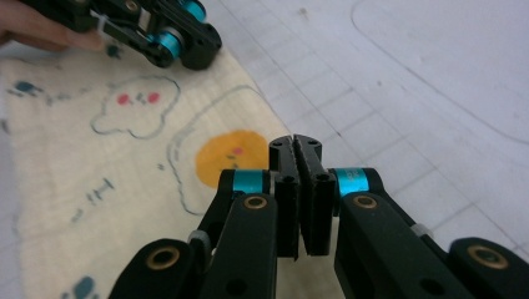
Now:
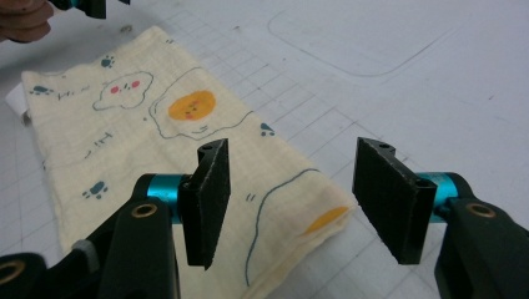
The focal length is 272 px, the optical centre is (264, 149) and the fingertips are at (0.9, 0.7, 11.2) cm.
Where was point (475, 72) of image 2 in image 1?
out of view
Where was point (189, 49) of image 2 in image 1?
[231, 40]
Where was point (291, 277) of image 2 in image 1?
out of view
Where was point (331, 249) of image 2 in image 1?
out of view
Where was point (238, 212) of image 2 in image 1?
out of view
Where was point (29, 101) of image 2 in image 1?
[8, 105]
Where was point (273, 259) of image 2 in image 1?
out of view
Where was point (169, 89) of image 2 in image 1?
[200, 116]
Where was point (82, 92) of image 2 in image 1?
[81, 96]
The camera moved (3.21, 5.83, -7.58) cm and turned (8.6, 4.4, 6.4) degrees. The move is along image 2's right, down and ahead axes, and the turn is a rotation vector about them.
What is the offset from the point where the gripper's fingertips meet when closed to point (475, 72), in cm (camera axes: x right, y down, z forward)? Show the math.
In image 1: out of view, so can't triangulate
Estimated depth ≈ 18.4 cm
Right of the camera ≈ 14.5 cm
Down from the camera ≈ -5.2 cm
From the fingertips = (right, down, depth) − fingertips = (14.5, -5.2, 18.4) − (0.9, 0.7, 11.2) = (13.6, -5.9, 7.2) cm
Is that point where the fingertips would close? no
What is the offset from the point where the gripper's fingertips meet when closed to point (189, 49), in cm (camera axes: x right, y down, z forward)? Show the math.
In image 1: (231, 40)
Lens distortion: small
Corrected for the turn = (231, 40) rotated by (-8.6, -4.4, -6.4) degrees = (202, 89)
Disparity in y = 89 − 49 = 40 px
Pixels from centre = 89 − 149 = -60 px
Depth = (focal length × move down − pixels from centre × move ahead) ÷ disparity = (272 × 5.83 − (-60) × (-7.58)) ÷ 40 = (1585.76 − 454.8) ÷ 40 = 1130.96 ÷ 40 = 28.3 cm
Right of the camera = (x − centre x) × depth ÷ focal length = (189 − 264) × 28.3 ÷ 272 = -7.8 cm
Down from the camera = (y − centre y) × depth ÷ focal length = (49 − 149) × 28.3 ÷ 272 = -10.4 cm
From the fingertips = (right, down, depth) − fingertips = (-7.8, -10.4, 28.3) − (0.9, 0.7, 11.2) = (-8.7, -11.1, 17.1) cm
Is that point where the fingertips would close? no
